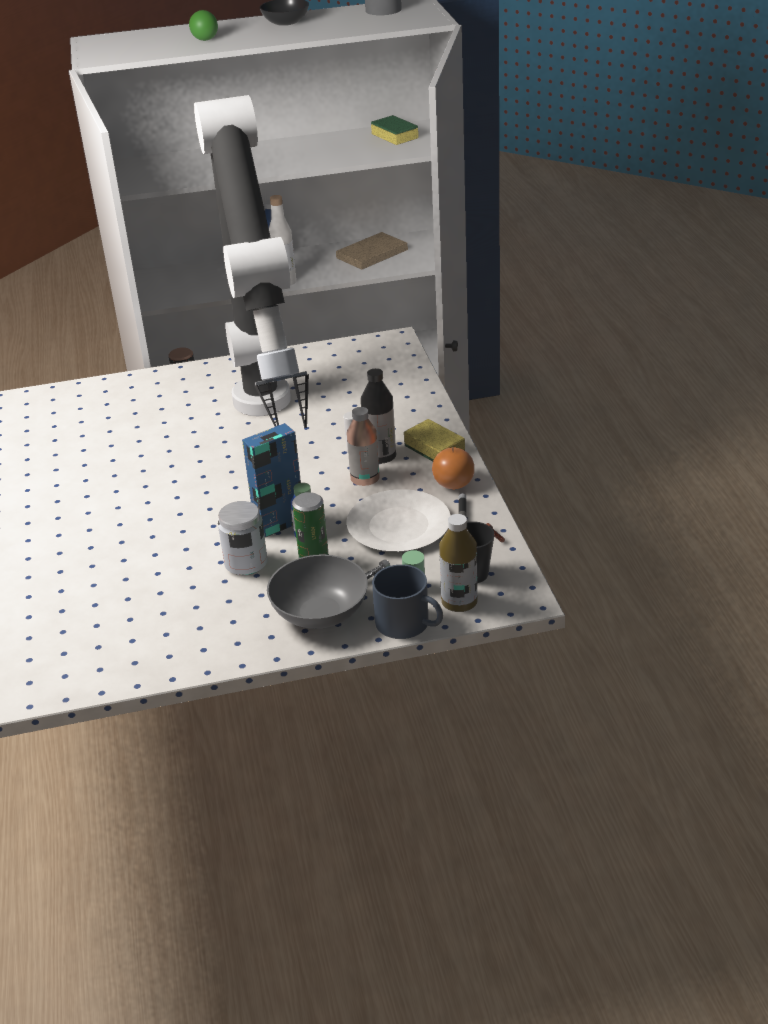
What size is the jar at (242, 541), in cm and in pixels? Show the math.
Real size ≈ 12.9 cm
Endpoints: (237, 501), (247, 574)
Apparent size = sqrt((247 - 237)^2 + (574 - 501)^2) = 74 px
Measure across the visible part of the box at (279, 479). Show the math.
Real size ≈ 9.4 cm
Endpoints: (248, 484), (299, 477)
Apparent size = sqrt((299 - 248)^2 + (484 - 477)^2) = 51 px
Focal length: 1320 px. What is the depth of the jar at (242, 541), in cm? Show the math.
Depth = focal length * real size / apparent size = 1320 * 12.9 / 74 = 230.1 cm
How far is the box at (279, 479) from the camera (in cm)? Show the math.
Depth = focal length * real size / apparent size = 1320 * 9.4 / 51 = 243.3 cm
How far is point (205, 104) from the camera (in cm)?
240.0
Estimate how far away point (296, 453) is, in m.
2.334
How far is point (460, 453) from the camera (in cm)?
244.6
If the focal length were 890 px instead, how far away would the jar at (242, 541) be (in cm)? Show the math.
Depth = focal length * real size / apparent size = 890 * 12.9 / 74 = 155.1 cm
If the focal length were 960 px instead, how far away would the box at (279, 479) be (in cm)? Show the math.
Depth = focal length * real size / apparent size = 960 * 9.4 / 51 = 176.9 cm
